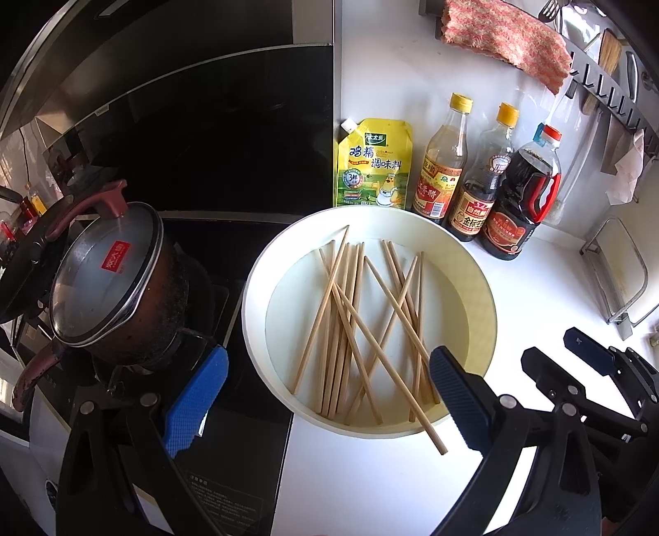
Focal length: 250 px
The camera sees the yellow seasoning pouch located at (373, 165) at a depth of 395 mm.
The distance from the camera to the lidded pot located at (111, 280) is 168 mm.
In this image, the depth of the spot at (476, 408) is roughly 64 mm.
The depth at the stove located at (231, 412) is 256 mm.
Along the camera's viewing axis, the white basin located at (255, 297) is 280 mm out.
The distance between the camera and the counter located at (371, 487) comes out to 204 mm.
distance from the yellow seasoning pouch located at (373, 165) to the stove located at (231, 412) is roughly 425 mm
